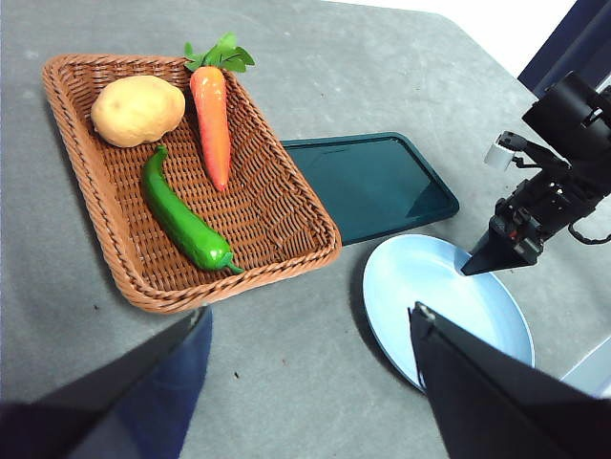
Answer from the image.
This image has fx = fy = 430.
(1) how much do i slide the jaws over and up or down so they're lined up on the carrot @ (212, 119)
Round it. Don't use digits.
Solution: left four inches; up one inch
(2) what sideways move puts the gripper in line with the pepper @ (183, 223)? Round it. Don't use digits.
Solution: left four inches
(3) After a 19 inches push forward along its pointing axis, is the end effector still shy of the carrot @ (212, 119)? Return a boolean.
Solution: false
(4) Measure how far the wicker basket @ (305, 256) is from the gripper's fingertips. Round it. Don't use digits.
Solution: ten inches
